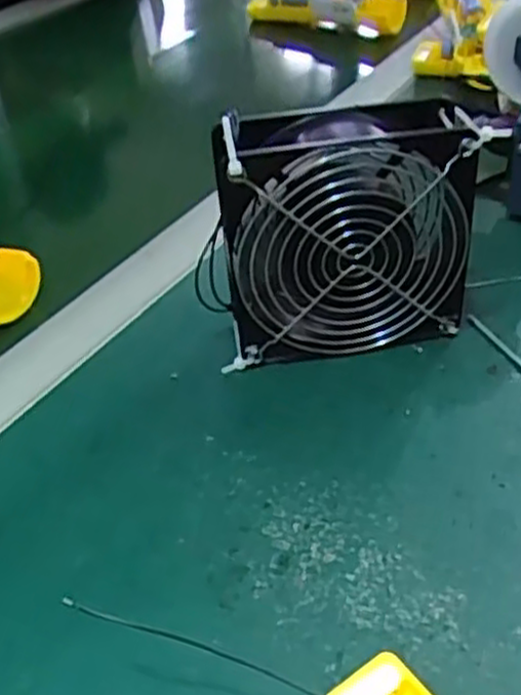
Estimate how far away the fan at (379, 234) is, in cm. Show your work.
Edge pixels: (212, 133), (511, 133)
Actual size ≈ 15.2 cm
Size in the image = 511 - 212 = 299 px
Focal length ≈ 800 px
Distance = focal length * actual size / size in the image = 800 * 15.2 / 299 = 40.7 cm
